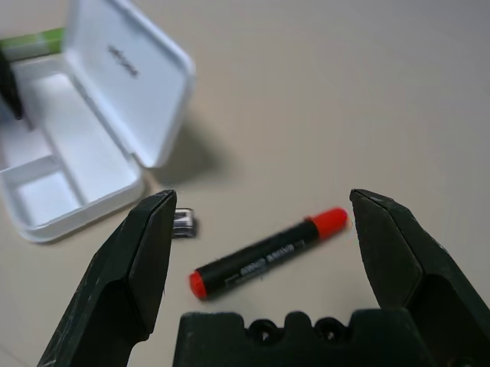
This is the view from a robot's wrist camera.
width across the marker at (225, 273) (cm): 1.7
